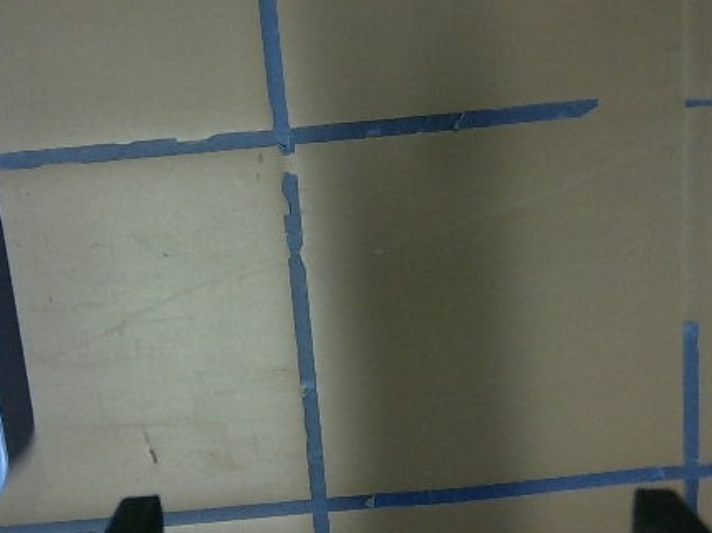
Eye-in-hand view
pixel (x=126, y=383) depth (from camera): 47.8 centimeters
distance from pixel (x=189, y=40) to pixel (x=126, y=383): 21.3 centimeters
pixel (x=217, y=249) distance from lens: 46.1 centimeters
